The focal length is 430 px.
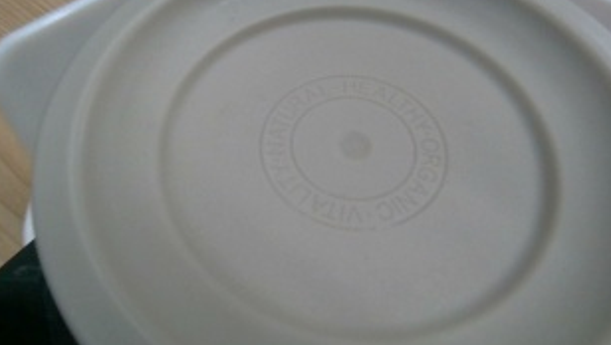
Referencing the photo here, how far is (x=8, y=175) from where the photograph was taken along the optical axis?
18.0cm

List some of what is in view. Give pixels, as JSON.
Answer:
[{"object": "round white lid", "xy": [364, 189]}]

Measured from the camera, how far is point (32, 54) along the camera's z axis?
0.320 feet

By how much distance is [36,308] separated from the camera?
0.194 feet

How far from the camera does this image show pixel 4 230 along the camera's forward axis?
0.166 meters

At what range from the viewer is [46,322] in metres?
0.060
